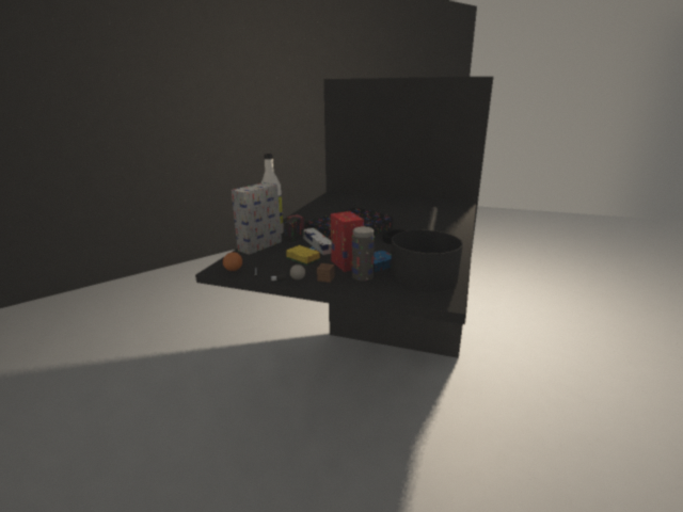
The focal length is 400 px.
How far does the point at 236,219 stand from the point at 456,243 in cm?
71.7

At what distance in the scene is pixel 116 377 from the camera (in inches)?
88.21

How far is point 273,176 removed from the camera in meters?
1.496

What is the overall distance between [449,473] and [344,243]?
1.130 m

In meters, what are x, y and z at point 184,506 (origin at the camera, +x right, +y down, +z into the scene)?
(-0.601, 0.955, 1.536)

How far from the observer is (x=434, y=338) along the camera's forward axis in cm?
238.0

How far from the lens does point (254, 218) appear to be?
4.439 ft

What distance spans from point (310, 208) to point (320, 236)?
0.510 meters

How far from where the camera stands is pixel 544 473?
165.8 cm

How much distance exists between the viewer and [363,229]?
44.57 inches

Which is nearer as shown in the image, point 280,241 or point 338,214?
point 338,214

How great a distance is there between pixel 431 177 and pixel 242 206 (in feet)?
3.609

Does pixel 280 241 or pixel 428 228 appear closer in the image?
pixel 428 228

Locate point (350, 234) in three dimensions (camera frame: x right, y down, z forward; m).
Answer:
(0.027, -0.065, 1.196)

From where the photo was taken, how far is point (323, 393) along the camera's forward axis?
83.05 inches

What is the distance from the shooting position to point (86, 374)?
2259mm

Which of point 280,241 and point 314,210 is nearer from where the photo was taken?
point 280,241
